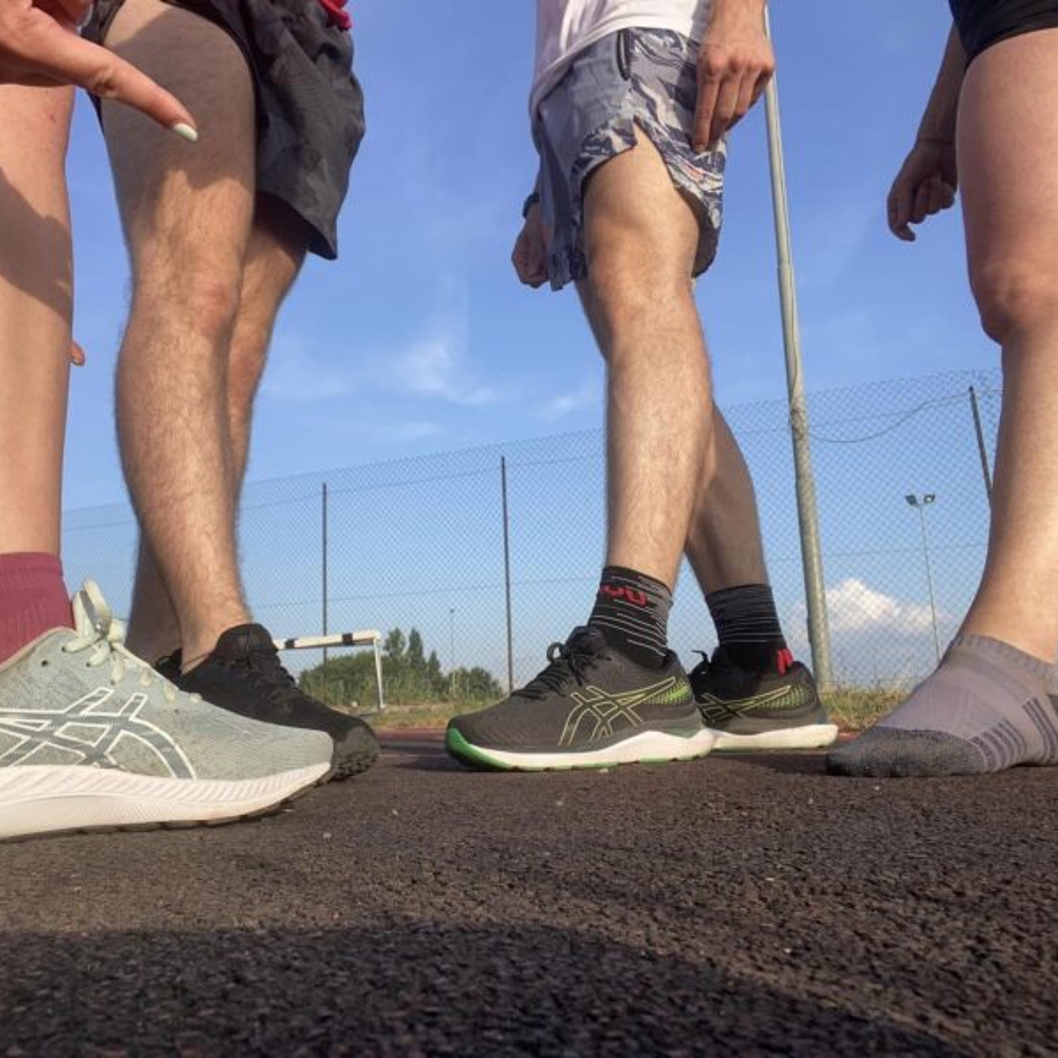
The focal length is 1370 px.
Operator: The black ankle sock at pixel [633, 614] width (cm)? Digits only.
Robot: 9.5
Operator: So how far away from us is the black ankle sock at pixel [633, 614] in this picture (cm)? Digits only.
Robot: 118.0
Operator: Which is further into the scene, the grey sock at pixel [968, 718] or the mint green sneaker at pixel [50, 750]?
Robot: grey sock
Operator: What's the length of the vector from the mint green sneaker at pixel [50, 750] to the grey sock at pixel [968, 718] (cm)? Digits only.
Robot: 63.2
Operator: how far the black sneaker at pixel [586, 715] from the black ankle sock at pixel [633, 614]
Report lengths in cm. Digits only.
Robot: 10.3
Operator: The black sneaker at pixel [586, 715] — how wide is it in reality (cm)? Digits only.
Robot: 11.3
